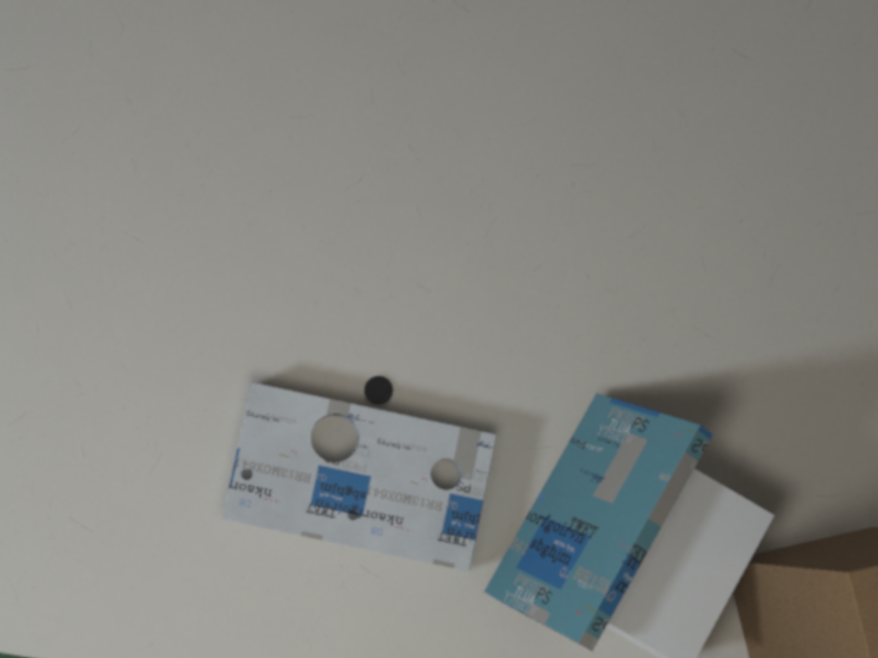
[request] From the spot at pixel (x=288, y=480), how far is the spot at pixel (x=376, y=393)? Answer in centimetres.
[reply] 8.7
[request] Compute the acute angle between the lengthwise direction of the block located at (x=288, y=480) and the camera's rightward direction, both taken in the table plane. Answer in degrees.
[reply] 11
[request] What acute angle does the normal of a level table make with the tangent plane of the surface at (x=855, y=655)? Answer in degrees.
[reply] 0
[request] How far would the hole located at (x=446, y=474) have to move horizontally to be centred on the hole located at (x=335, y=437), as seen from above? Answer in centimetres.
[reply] 7.7
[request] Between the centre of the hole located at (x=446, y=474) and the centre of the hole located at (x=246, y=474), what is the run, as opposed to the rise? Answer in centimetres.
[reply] 13.1
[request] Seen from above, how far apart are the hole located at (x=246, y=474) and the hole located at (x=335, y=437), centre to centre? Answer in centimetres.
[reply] 6.3
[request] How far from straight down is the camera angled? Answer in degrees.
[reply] 9
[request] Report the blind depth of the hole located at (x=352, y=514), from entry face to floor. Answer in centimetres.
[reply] 1.4
